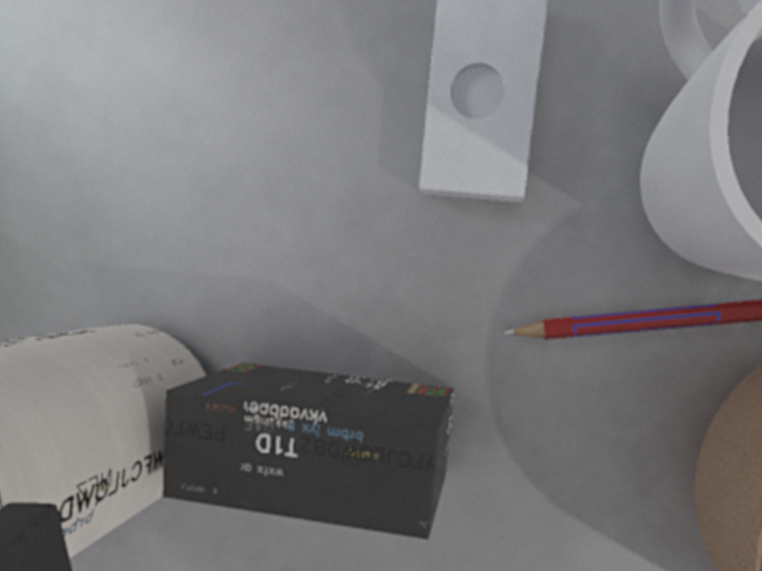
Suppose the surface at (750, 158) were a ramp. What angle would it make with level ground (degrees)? Roughly 0 degrees.
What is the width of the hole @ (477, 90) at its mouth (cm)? Roughly 1.9 cm.
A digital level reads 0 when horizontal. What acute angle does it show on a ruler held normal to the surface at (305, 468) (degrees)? Roughly 90 degrees.
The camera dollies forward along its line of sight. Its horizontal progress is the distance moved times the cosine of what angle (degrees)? Roughly 78 degrees.
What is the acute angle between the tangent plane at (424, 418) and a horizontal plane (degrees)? Roughly 89 degrees.
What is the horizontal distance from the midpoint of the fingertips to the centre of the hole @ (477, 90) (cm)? Roughly 10.8 cm.
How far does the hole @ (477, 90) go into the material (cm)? Roughly 0.4 cm.
